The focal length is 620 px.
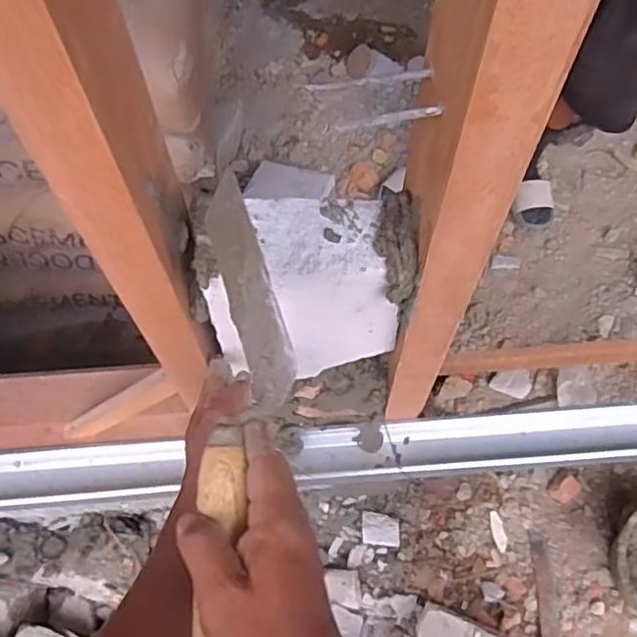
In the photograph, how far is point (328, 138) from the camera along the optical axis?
163.7cm

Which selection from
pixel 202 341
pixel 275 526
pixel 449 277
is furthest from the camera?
pixel 202 341

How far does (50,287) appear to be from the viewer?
123.9cm

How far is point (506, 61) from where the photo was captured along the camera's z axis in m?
0.314

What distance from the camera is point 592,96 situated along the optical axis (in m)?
1.177

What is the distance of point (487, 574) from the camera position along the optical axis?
3.904 ft

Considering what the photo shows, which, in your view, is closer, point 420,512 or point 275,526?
point 275,526

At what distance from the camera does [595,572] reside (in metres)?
1.179

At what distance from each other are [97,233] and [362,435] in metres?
0.534

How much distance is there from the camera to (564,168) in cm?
157.6

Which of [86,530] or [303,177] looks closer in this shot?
[86,530]

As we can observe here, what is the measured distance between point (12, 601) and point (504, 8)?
48.75 inches

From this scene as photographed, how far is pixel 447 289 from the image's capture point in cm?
51.1

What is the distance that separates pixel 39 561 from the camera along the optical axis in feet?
3.925

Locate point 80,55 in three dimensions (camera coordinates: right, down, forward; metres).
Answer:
(-0.120, -0.132, 0.319)

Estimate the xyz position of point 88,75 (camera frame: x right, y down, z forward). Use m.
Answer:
(-0.119, -0.126, 0.329)

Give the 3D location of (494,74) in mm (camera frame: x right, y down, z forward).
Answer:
(91, -126, 321)

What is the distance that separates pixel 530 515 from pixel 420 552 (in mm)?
234

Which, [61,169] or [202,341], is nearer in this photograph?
[61,169]

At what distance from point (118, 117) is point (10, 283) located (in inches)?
37.52

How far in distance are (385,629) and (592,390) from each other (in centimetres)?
65.2

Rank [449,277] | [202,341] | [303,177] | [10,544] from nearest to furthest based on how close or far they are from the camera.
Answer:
[449,277] < [202,341] < [10,544] < [303,177]

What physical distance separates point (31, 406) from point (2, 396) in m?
0.042
